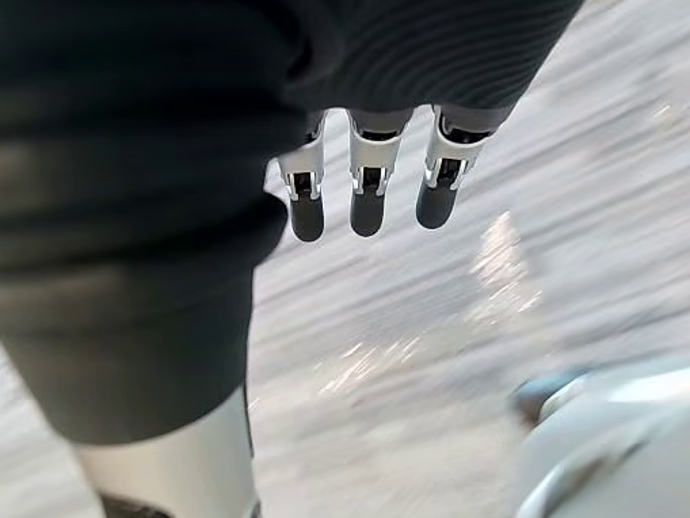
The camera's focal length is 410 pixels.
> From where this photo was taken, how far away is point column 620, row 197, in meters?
0.504 m
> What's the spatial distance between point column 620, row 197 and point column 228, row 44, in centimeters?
57.6 cm
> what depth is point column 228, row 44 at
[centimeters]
4.6 cm
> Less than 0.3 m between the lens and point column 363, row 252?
No
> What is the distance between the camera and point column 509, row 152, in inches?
21.9 in
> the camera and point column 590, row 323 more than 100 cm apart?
No
